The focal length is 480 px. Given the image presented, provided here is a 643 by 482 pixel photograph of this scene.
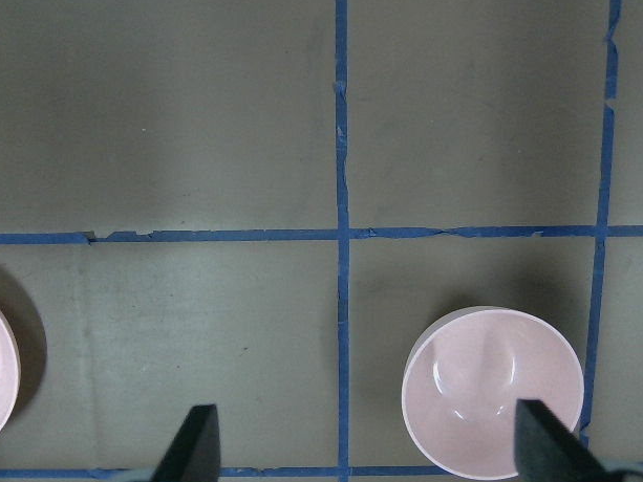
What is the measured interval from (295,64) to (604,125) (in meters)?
0.277

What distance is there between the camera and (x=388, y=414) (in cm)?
47.3

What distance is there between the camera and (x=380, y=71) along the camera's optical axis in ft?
1.368

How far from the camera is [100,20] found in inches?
16.35

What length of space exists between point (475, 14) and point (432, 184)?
0.149 meters

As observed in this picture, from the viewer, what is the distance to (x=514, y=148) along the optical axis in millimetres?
425

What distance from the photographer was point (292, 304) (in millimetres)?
454

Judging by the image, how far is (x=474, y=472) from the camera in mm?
415

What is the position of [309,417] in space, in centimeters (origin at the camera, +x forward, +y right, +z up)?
(47.3, -1.1, -17.2)

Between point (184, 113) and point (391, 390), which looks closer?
point (184, 113)

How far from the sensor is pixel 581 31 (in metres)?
0.408

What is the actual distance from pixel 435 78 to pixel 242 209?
8.09 inches

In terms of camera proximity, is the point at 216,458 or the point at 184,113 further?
the point at 184,113

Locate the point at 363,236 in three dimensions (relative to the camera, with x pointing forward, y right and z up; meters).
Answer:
(0.442, 0.038, 0.004)

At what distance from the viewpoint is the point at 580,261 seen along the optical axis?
442 millimetres

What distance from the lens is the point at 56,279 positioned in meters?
0.455

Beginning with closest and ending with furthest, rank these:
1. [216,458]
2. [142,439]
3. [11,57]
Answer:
[216,458] → [11,57] → [142,439]

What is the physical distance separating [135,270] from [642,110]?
0.477 metres

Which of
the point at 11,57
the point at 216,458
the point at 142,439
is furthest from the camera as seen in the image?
the point at 142,439

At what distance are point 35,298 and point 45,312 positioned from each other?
17 millimetres

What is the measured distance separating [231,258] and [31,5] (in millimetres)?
275

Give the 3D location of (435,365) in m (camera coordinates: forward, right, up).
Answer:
(0.456, 0.108, -0.117)

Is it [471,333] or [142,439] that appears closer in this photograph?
[471,333]
